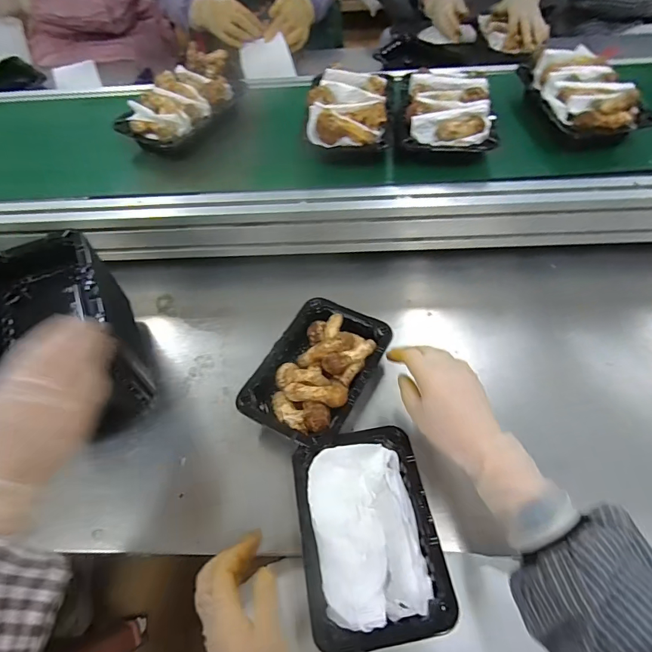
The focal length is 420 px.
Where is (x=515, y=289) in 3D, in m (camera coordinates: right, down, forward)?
(0.299, -0.057, 0.667)

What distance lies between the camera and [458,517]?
17.92 inches

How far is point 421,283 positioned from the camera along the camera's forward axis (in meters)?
0.71

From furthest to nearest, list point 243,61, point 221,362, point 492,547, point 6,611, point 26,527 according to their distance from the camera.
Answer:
1. point 243,61
2. point 221,362
3. point 492,547
4. point 26,527
5. point 6,611

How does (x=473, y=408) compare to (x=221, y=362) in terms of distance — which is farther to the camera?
(x=221, y=362)

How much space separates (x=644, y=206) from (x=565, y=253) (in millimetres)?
111

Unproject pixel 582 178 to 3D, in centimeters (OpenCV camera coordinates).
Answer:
(34.3, -19.8, 56.7)

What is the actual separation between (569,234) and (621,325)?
0.15m

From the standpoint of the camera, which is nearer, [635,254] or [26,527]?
[26,527]

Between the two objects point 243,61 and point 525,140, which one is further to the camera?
point 243,61

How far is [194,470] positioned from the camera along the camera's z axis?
0.50 metres

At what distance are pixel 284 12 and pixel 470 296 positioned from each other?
826 mm

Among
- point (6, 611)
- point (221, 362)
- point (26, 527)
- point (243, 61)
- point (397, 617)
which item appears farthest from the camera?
point (243, 61)

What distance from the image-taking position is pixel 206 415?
53.4cm

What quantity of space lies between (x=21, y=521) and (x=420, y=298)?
0.58 metres

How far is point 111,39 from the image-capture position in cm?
129.8

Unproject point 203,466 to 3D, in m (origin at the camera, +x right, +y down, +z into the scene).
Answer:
(-0.144, 0.165, 0.500)

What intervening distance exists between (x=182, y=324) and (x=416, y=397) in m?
0.36

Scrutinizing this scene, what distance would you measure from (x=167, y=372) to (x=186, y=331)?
65 millimetres

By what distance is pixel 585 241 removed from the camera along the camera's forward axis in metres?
0.62

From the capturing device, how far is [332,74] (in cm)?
62.2

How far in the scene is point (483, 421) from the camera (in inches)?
14.78

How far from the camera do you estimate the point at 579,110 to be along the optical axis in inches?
22.53
